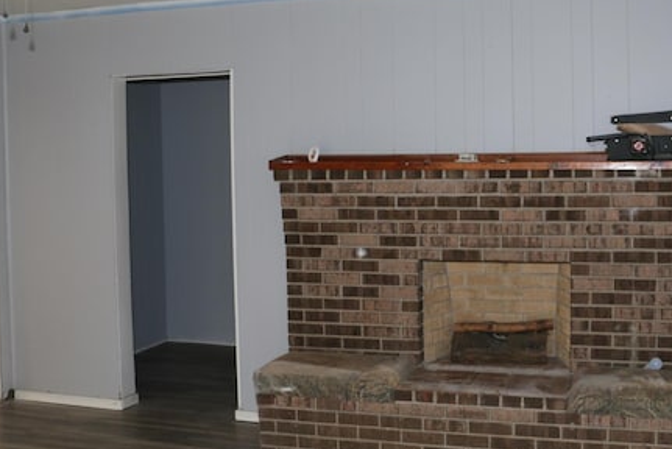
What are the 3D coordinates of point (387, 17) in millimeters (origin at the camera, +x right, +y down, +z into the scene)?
(272, -1096, 4148)

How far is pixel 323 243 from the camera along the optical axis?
424 cm

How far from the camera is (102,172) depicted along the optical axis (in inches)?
192

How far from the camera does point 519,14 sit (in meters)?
3.91

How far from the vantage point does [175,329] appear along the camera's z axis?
667 centimetres

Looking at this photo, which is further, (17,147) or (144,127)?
(144,127)

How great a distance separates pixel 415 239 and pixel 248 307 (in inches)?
43.0

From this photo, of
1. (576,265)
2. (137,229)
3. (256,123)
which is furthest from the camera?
(137,229)

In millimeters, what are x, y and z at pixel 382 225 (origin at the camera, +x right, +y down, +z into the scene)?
(245, 4, 4118)

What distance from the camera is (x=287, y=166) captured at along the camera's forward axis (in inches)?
166

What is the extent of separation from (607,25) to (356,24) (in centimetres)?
130

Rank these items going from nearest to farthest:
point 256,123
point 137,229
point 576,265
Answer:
point 576,265
point 256,123
point 137,229

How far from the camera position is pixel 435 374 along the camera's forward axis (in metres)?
3.92

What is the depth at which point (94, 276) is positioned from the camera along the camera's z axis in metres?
4.93

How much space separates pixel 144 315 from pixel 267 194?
2435mm

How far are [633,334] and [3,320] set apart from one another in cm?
377

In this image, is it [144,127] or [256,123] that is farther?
[144,127]

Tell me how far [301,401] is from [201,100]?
3.22 meters

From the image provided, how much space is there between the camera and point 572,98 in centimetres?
386

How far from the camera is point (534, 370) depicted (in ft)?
13.0

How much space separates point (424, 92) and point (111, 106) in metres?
1.93

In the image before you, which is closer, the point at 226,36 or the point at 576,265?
the point at 576,265

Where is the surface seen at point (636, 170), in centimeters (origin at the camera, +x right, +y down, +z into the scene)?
(142, -25, 363)
